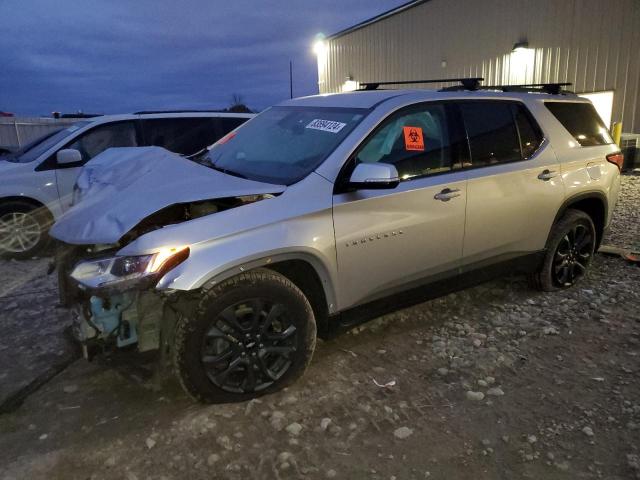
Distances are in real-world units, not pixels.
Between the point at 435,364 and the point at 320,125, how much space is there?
1.77 meters

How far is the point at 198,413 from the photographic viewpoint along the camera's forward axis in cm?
293

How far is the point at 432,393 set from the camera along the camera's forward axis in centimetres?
312

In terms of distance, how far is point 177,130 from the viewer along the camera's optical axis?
708 cm

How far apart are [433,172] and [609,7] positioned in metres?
11.6

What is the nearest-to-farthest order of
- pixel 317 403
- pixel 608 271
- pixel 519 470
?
pixel 519 470, pixel 317 403, pixel 608 271

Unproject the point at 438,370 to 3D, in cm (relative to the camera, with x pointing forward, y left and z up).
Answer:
(339, -76, -84)

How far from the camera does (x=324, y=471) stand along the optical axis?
2480 mm

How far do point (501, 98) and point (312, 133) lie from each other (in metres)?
1.67

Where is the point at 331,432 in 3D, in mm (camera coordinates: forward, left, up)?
(2771, -60, -1011)

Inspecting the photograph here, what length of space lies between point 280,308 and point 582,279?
3.41m

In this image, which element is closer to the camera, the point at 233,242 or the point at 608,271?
the point at 233,242

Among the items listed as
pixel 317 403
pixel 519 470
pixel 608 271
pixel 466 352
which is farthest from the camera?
pixel 608 271

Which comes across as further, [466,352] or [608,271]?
[608,271]

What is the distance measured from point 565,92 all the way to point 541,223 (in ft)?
4.90

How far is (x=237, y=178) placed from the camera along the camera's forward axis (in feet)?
10.6

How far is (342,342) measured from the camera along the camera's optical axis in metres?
3.79

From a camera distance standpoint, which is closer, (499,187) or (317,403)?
(317,403)

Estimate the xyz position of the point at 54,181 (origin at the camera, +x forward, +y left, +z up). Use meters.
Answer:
(6.33, 3.19, 0.70)

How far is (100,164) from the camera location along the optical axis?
4.19 m

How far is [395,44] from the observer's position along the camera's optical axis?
62.7 feet

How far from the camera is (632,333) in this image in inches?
153

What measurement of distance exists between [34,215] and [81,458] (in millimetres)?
4529
